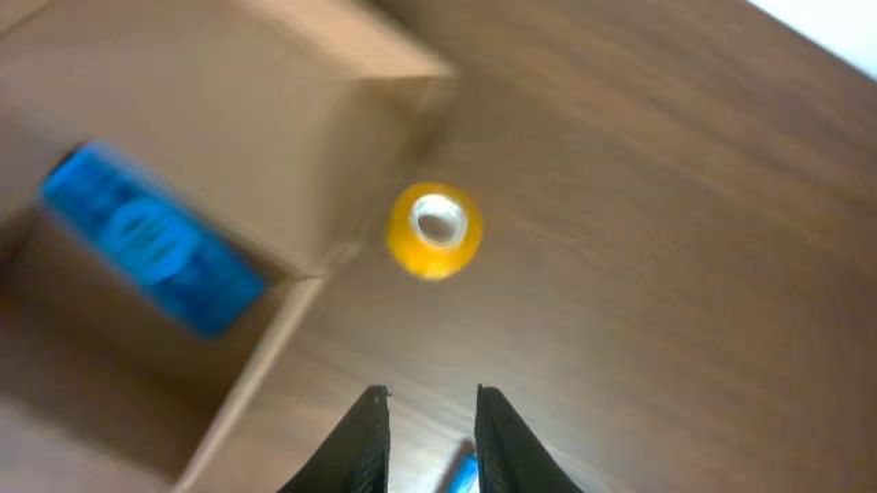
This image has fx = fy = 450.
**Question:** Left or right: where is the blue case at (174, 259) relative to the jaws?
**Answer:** left

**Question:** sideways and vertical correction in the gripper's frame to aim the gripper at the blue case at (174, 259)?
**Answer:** left by 0.174 m, then down by 0.060 m

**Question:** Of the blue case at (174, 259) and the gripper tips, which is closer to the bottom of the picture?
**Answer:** the gripper tips

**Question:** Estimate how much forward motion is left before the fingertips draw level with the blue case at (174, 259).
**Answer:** 0.191 m

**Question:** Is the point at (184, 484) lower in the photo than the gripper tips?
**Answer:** yep

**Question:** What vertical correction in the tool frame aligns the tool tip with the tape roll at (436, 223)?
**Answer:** down by 0.055 m

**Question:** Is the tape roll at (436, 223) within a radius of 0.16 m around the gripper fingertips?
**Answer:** nope

